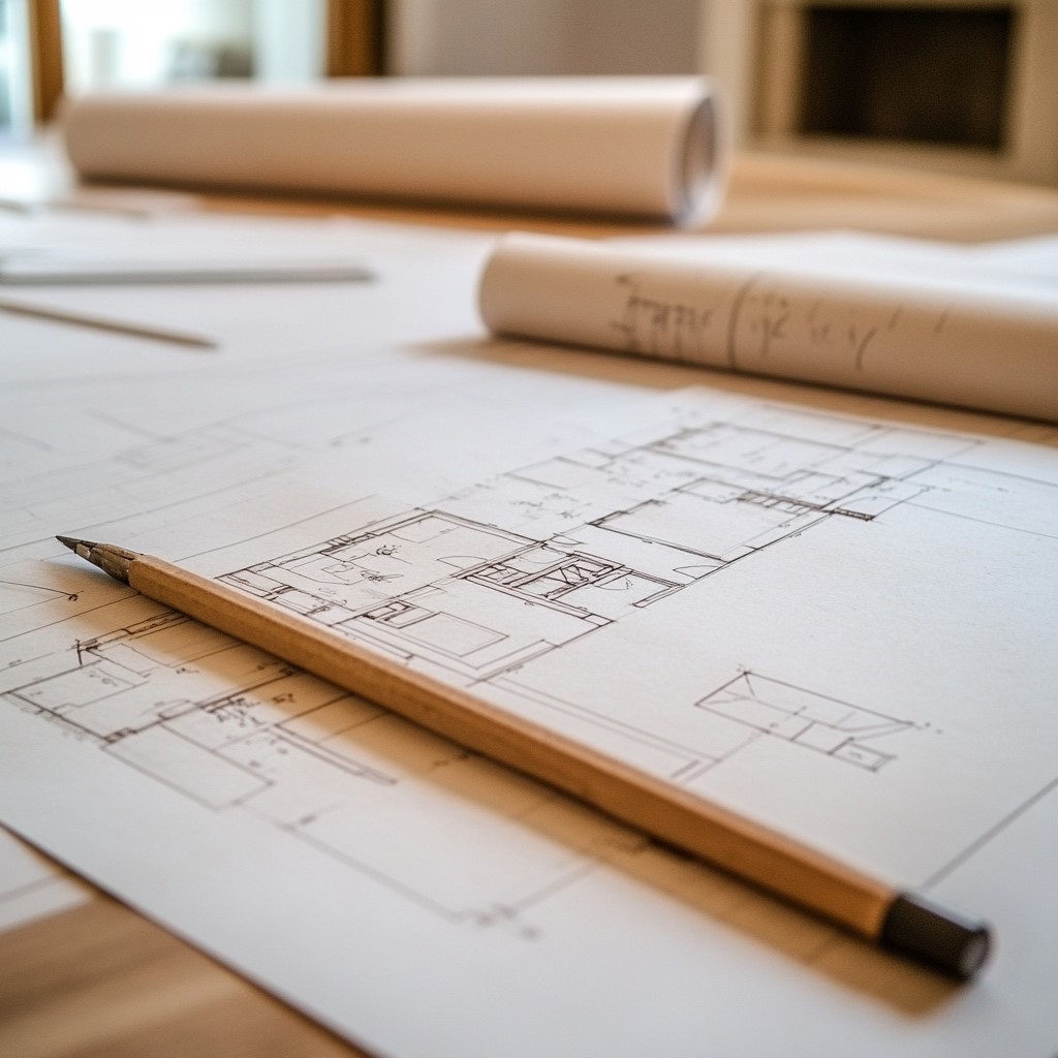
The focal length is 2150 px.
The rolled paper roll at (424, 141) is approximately 54 millimeters in width.
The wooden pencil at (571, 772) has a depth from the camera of 318 millimeters.
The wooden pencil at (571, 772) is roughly 7 millimeters across.
